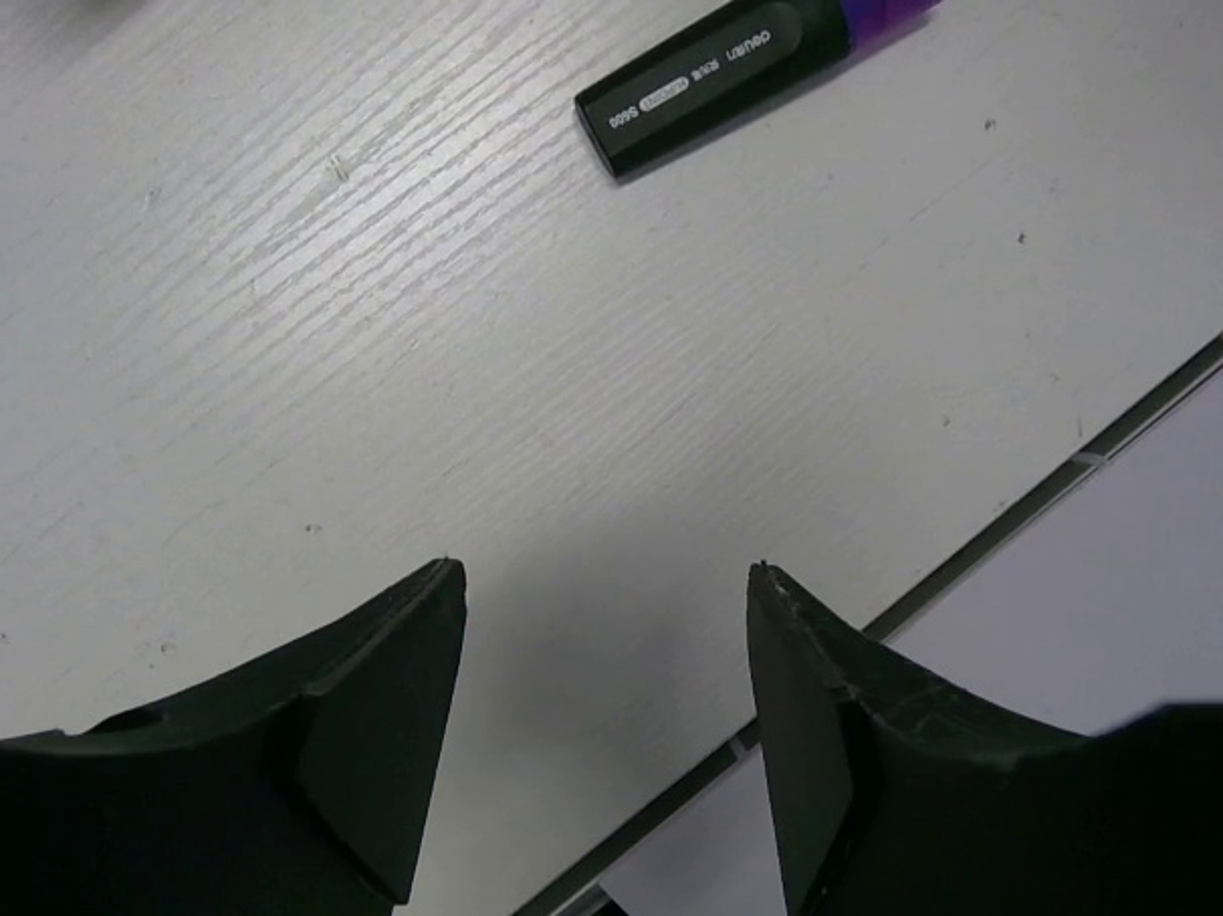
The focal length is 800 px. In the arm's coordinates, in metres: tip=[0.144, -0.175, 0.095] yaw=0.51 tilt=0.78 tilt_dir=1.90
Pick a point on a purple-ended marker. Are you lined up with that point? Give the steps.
Purple-ended marker: at (751, 49)
Where the gripper would land if lowered straight down: (564, 513)
Gap right in the image: about 0.048 m
Gap up in the image: about 0.125 m
Image right, in the arm's axes = (cos(yaw), sin(yaw)) = (cos(0.51), sin(0.51)) = (0.873, 0.488)
Image up, in the arm's axes = (-sin(yaw), cos(yaw)) = (-0.488, 0.873)
Move = gap right * image right + gap up * image up = 0.048 * (0.873, 0.488) + 0.125 * (-0.488, 0.873) = (-0.019, 0.133) m
New position = tip + move = (0.144, -0.175) + (-0.019, 0.133) = (0.125, -0.042) m
Distance to move = sqrt((-0.019)^2 + 0.133^2) = 0.134 m
Lined up (within 0.02 m)? 0.134 >= 0.02, so no
